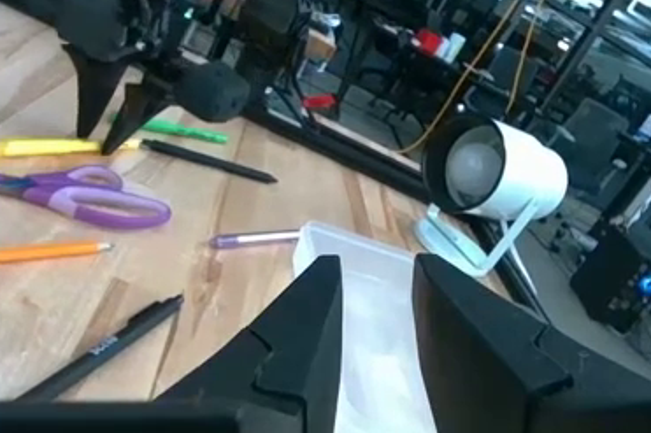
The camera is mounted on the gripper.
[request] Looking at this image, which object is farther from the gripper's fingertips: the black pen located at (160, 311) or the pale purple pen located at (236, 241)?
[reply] pale purple pen
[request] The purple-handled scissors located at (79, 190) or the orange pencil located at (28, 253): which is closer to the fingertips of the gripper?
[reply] orange pencil
